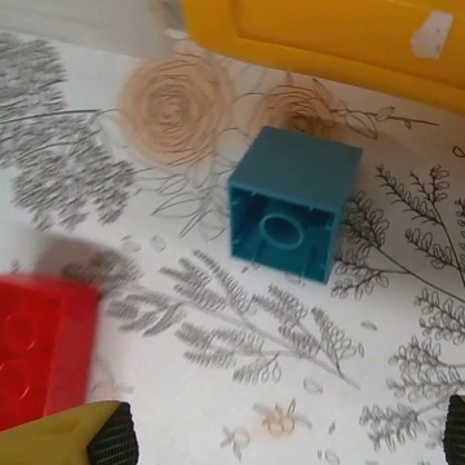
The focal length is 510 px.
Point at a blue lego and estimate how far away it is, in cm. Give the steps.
Position in the image: (293, 204)
Edges: (268, 266), (304, 135)
Size in the image = √((304 − 268)² + (266 − 135)²) = 136 px
Real size ≈ 4.1 cm
Depth = focal length × real size ÷ size in the image = 510 × 4.1 ÷ 136 = 15.4 cm
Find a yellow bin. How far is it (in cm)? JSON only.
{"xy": [384, 10], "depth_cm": 11.6}
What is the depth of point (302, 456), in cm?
16.4
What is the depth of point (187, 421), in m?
0.17
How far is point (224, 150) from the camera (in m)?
0.17
